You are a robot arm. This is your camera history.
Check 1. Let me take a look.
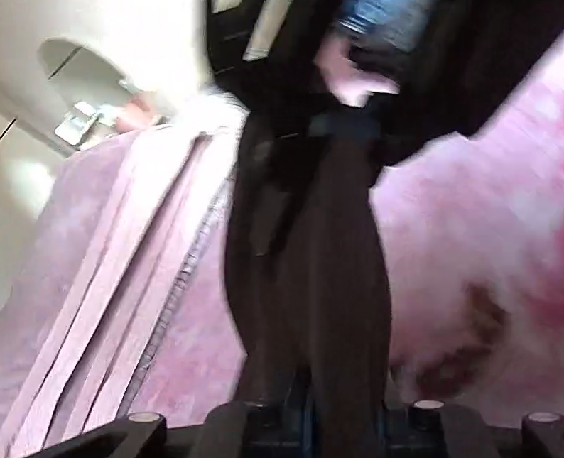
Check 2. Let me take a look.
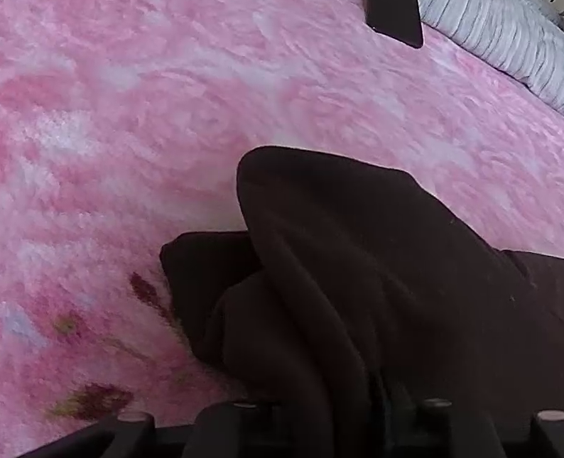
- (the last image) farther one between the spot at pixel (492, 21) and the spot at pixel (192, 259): The spot at pixel (492, 21)
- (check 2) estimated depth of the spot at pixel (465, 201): 0.382 metres
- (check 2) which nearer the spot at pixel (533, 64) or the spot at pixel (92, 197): The spot at pixel (92, 197)
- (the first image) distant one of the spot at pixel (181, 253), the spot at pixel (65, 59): The spot at pixel (65, 59)
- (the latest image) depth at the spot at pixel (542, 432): 0.082 metres
